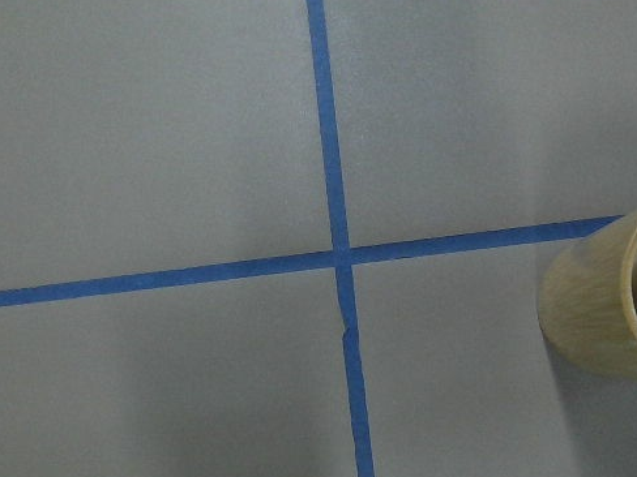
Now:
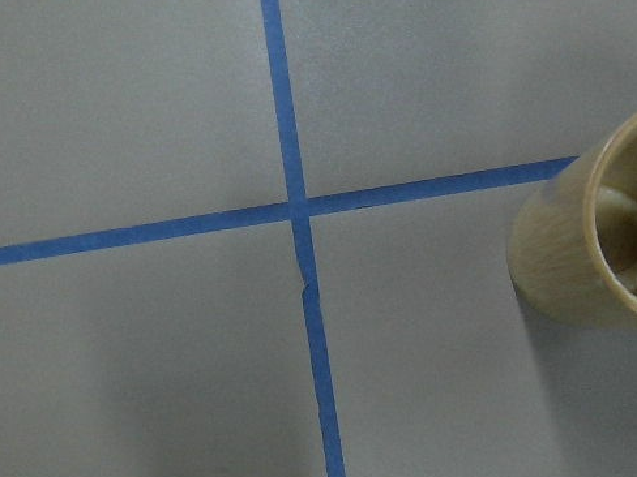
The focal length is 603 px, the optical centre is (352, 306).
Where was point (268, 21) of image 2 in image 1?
[320, 84]
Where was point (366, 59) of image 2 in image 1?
[409, 121]
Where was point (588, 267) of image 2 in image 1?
[623, 329]
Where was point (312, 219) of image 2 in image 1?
[355, 267]
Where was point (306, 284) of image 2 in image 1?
[346, 328]
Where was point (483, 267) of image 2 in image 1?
[514, 318]
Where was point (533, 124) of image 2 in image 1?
[563, 186]
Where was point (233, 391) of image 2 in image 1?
[273, 427]
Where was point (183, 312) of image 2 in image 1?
[230, 350]
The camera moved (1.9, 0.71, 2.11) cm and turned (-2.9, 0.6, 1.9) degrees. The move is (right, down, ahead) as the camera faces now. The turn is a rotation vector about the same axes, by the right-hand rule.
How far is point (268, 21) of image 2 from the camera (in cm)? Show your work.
Match in image 1: (320, 84)
Lens distortion: small
Corrected for the turn = (320, 84) rotated by (2.9, -0.6, -1.9) degrees = (305, 50)
Parallax in x = 305 - 268 = 37 px
Pixels from centre = 305 - 352 = -47 px
Depth = (focal length · move right - pixels from centre · move ahead) / parallax = (603 · 1.9 - (-47) · 2.11) / 37 = (1145.7 - (-99.17)) / 37 = 1244.87 / 37 = 33.6 cm
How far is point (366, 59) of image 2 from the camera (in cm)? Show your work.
Match in image 1: (409, 121)
Lens distortion: small
Corrected for the turn = (409, 121) rotated by (2.9, -0.6, -1.9) degrees = (397, 86)
Parallax in x = 397 - 366 = 31 px
Pixels from centre = 397 - 352 = 45 px
Depth = (focal length · move right - pixels from centre · move ahead) / parallax = (603 · 1.9 - 45 · 2.11) / 31 = (1145.7 - 94.95) / 31 = 1050.75 / 31 = 33.9 cm
